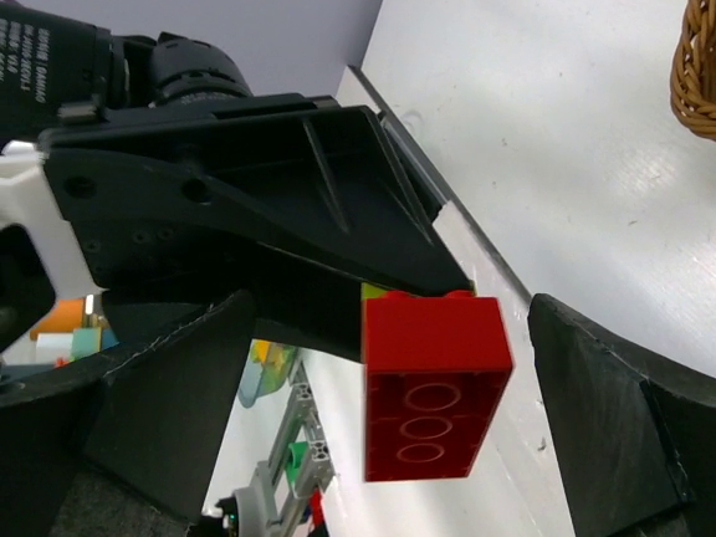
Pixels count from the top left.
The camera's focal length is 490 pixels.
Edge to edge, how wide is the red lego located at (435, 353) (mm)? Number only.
33
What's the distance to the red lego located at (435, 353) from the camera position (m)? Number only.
0.107
